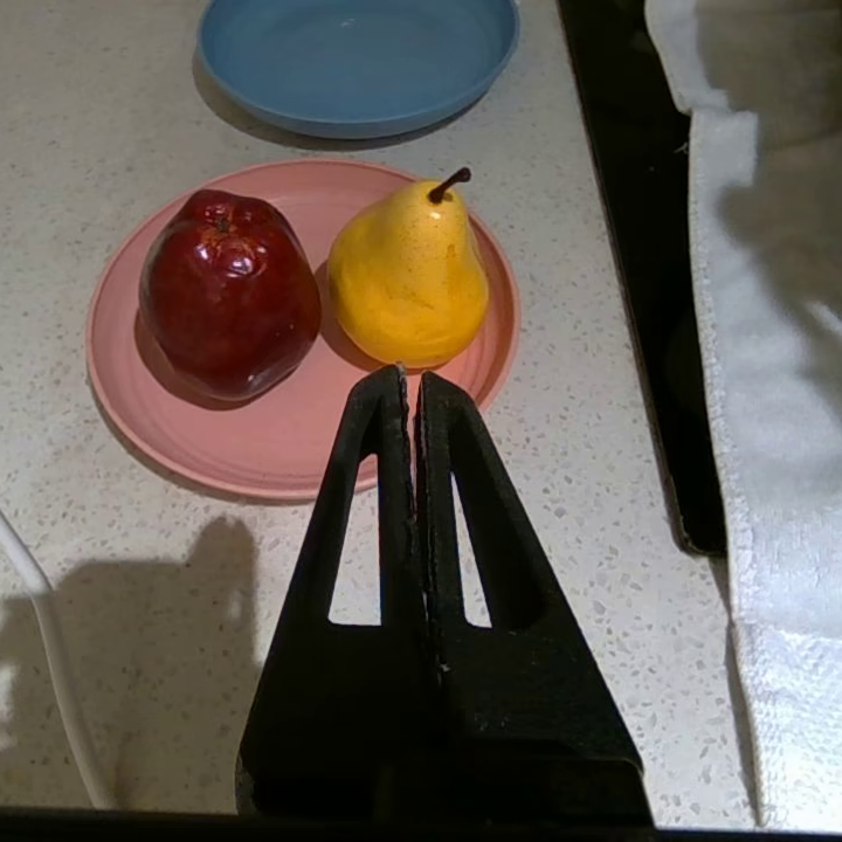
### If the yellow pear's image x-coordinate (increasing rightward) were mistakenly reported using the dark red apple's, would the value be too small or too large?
Too small

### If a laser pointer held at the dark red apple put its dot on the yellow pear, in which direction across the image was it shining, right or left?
Right

